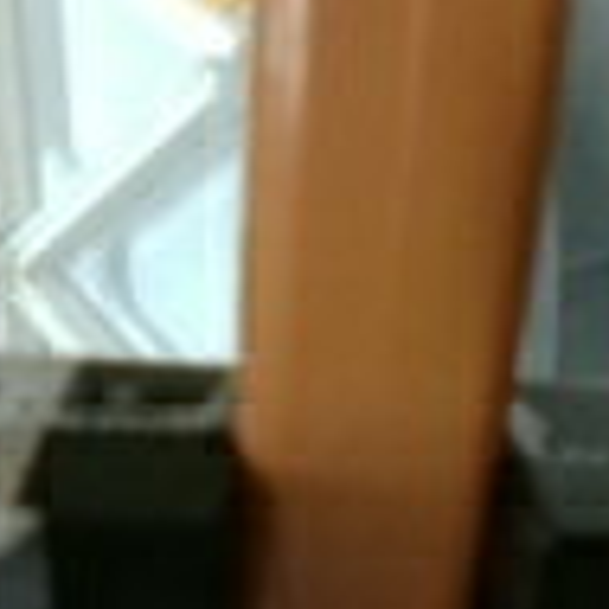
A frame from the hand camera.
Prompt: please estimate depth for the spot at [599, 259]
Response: It's 24.1 cm away.

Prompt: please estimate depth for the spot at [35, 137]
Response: It's 24.1 cm away.

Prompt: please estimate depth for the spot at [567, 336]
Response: It's 24.9 cm away.

